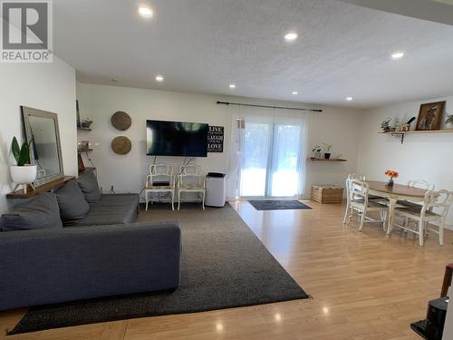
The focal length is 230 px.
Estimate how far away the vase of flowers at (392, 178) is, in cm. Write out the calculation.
Edge pixels: (391, 169), (391, 187)
Real span ≈ 31.2 cm
Span in pixels = 187 − 169 = 18 px
Depth = focal length × real span / span in pixels = 230 × 31.2 / 18 = 398.7 cm
